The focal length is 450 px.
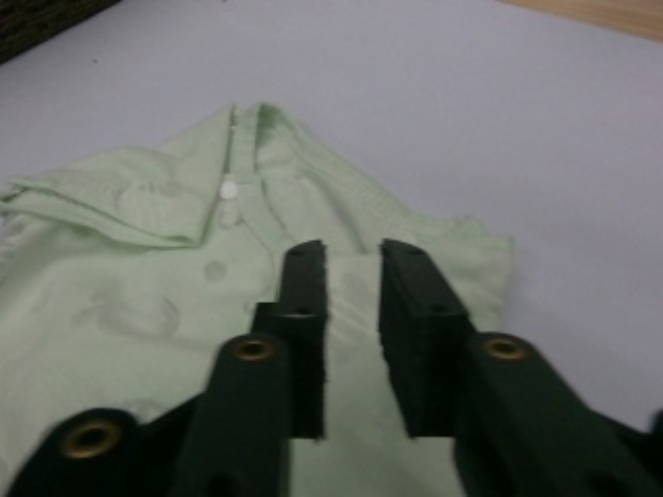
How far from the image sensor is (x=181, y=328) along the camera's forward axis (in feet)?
0.471

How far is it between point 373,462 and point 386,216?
9.2 centimetres

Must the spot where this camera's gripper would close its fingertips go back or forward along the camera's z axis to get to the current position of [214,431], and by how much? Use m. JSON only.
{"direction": "back", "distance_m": 0.059}

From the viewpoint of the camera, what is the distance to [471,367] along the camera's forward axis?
0.227ft

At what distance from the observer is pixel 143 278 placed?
0.160m

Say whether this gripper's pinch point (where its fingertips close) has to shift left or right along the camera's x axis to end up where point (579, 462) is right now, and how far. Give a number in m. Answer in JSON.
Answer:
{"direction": "right", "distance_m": 0.022}

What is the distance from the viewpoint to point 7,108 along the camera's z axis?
0.789 feet

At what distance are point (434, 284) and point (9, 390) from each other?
119 millimetres

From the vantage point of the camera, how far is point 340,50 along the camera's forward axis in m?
0.255

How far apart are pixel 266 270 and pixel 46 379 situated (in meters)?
0.075

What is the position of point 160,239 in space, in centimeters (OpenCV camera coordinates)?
(-6.5, -0.4, 16.9)

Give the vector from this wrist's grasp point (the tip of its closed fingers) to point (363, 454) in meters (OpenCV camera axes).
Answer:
(0.004, 0.048, 0.006)

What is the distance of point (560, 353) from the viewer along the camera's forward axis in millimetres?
147

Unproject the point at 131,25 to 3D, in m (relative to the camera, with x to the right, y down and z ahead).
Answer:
(-0.130, -0.145, 0.286)

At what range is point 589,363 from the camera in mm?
145

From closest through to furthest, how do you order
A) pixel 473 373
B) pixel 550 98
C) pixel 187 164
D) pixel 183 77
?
pixel 473 373, pixel 187 164, pixel 550 98, pixel 183 77

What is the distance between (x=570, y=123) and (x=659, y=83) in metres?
0.057

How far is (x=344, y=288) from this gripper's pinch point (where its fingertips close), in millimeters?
37

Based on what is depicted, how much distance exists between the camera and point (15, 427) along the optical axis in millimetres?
114

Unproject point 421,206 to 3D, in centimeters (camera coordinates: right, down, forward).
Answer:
(3.7, -1.7, 18.6)

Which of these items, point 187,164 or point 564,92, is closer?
point 187,164

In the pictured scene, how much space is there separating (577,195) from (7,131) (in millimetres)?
276

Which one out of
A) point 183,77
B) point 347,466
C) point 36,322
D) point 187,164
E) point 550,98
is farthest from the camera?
point 183,77

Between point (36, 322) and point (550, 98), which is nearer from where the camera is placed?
point (36, 322)

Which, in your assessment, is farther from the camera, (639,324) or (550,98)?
(550,98)

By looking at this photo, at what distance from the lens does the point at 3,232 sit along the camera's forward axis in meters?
0.153

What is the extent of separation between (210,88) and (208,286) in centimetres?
13.2
